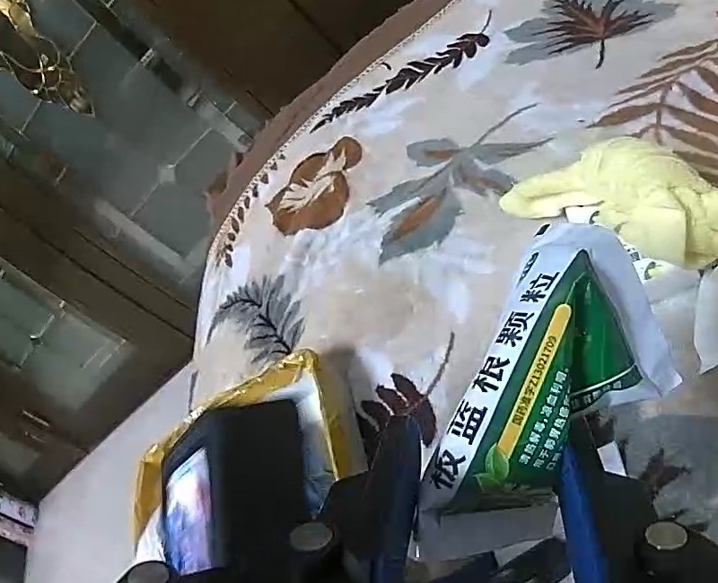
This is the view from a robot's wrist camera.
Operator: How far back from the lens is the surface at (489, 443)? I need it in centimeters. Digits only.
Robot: 10.4
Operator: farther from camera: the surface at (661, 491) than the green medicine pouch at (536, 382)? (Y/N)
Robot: Y.
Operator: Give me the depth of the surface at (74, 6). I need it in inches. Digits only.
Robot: 36.1
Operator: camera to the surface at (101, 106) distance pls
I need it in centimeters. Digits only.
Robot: 107.8
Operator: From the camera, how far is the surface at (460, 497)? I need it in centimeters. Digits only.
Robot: 10.4
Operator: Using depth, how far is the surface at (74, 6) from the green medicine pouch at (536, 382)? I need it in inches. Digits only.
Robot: 46.8
